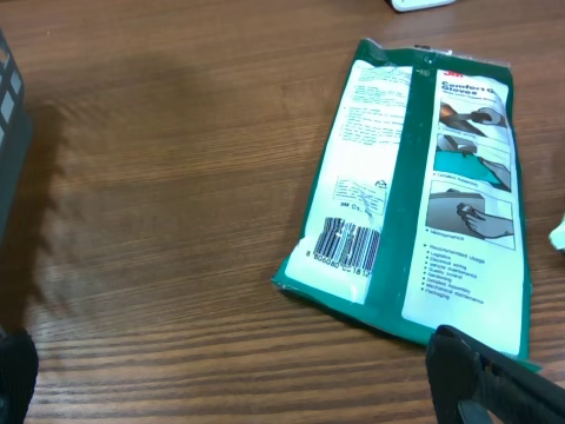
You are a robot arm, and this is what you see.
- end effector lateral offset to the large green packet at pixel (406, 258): Right: 4.0 in.
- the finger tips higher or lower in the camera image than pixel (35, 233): Lower.
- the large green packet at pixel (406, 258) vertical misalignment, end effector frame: Down: 2.0 in.
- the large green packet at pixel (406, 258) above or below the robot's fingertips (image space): Above.
